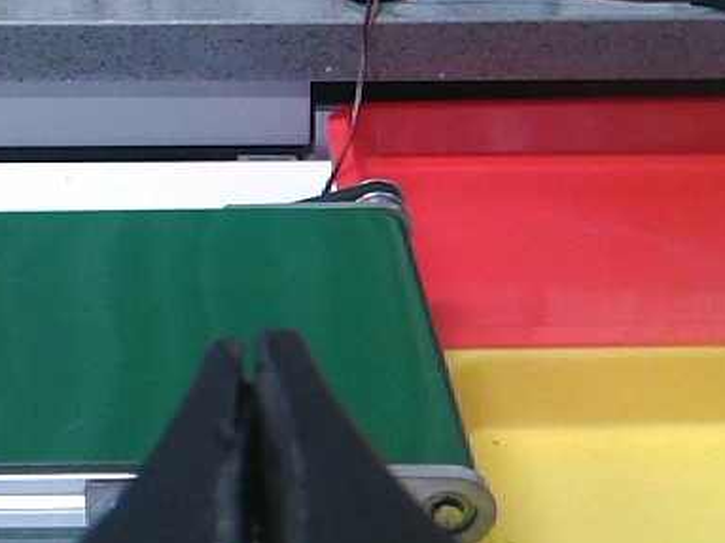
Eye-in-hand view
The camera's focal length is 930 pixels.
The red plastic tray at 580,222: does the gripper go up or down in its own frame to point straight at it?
Down
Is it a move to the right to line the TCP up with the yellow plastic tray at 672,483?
Yes
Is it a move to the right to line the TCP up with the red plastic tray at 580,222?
Yes
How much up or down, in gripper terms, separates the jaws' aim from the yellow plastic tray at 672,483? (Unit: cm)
Down: 16.3 cm
